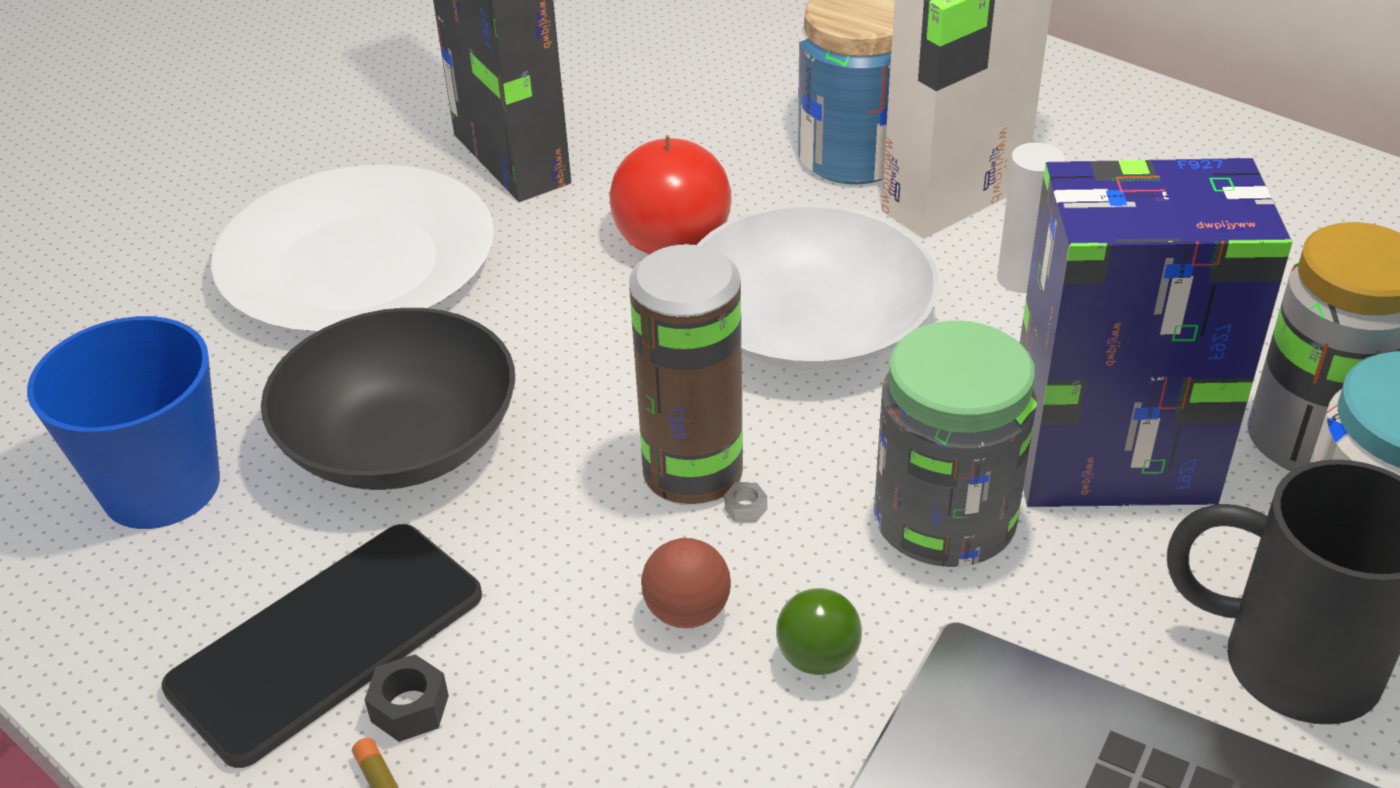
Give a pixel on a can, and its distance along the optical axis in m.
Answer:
(688, 372), 0.733 m

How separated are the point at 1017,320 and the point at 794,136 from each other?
0.782 feet

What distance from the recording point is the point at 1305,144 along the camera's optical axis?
103.4 centimetres

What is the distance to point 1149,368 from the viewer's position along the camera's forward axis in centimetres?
72.7

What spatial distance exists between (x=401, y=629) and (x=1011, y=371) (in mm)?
311

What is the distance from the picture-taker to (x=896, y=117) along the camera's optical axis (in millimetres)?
936

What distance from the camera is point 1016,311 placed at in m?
0.910

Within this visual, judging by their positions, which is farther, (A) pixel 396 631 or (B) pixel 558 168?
(B) pixel 558 168

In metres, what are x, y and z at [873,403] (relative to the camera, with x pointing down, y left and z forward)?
(0.005, -0.096, 0.854)

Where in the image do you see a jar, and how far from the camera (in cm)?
(844,88), 96.1 cm

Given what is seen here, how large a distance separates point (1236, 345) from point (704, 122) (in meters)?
0.466

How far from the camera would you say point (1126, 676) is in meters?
0.710

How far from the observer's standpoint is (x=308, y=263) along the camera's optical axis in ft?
3.146

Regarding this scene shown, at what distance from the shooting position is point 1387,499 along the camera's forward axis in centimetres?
67.3

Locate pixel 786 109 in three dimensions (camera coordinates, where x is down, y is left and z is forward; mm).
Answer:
(-201, -61, 1086)

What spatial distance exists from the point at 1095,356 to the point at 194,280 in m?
0.554

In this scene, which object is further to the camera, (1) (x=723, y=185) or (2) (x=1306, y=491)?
(1) (x=723, y=185)

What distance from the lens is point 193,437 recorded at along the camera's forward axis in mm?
771
